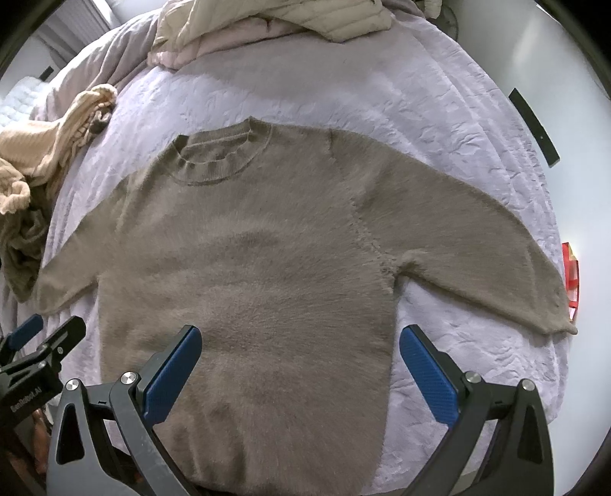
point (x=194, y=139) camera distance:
28.3 centimeters
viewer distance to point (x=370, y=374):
19.9 centimeters
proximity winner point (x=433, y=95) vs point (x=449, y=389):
Point (x=449, y=389)
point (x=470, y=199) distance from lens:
21.0 centimeters
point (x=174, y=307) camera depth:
24.0 centimeters
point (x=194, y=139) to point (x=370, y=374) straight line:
37.0 centimeters
